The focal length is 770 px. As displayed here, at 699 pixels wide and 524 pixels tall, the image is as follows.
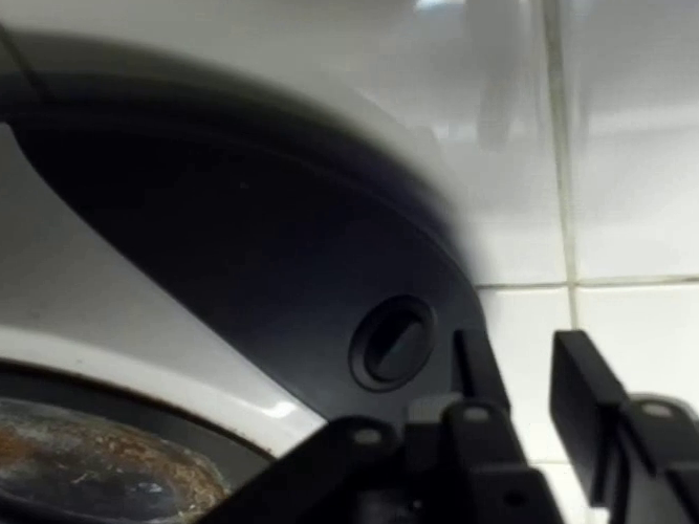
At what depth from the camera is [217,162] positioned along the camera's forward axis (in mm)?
152

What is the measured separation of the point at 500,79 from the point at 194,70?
64 millimetres

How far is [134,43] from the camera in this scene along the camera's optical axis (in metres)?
0.161

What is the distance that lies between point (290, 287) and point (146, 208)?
0.103ft

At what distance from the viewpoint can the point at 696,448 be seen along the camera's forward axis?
0.370ft

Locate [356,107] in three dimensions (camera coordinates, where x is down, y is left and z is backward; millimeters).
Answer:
(-33, -2, -165)

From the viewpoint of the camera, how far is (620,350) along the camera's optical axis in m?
0.222

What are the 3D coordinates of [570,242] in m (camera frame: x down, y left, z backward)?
(-0.005, -0.055, -0.188)

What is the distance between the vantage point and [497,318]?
0.721 ft

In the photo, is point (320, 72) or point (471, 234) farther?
point (471, 234)

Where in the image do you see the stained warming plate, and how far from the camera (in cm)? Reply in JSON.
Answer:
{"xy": [44, 460], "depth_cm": 20.1}

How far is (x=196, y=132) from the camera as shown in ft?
0.511

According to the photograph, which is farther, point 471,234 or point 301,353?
point 471,234

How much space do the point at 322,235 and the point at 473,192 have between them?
43 millimetres

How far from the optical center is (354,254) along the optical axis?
15.8cm

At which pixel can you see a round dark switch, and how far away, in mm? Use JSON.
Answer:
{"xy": [393, 343], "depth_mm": 162}

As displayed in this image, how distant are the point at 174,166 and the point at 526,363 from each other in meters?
0.133

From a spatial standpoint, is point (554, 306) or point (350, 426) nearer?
point (350, 426)

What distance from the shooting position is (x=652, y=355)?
8.70 inches
